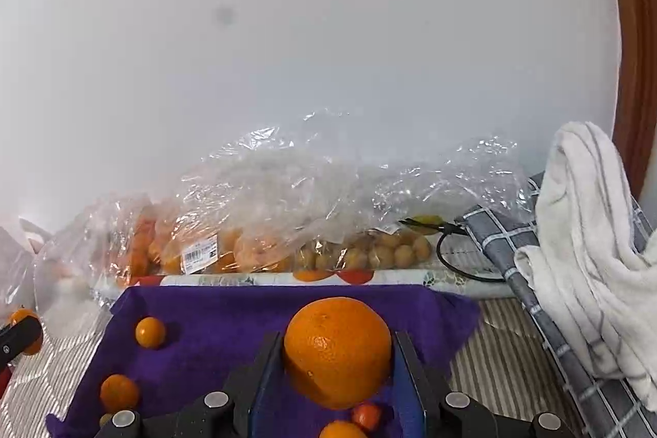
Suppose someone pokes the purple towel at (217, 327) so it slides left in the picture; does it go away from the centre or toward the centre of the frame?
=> away from the centre
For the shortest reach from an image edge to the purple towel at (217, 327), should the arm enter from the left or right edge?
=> left
